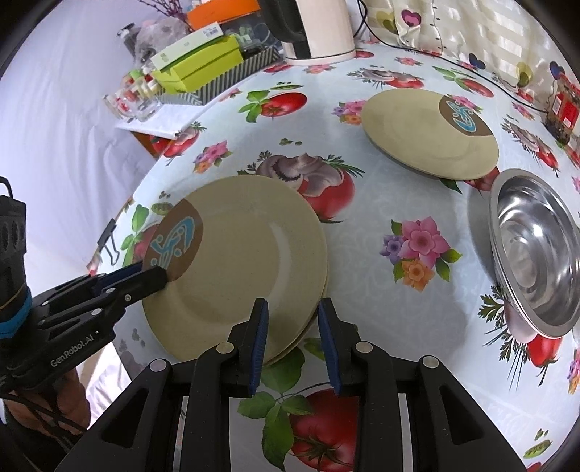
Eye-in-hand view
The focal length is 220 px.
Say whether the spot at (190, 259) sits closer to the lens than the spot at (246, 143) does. Yes
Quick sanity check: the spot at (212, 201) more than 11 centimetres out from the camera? Yes
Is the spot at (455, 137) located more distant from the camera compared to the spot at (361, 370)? Yes
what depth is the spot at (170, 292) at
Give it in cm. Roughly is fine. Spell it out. Sixteen centimetres
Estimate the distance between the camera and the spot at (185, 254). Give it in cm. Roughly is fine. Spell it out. Seventeen centimetres
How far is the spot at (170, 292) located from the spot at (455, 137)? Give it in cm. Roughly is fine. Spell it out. Thirty centimetres
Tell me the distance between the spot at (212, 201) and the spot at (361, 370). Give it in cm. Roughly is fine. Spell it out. Sixteen centimetres
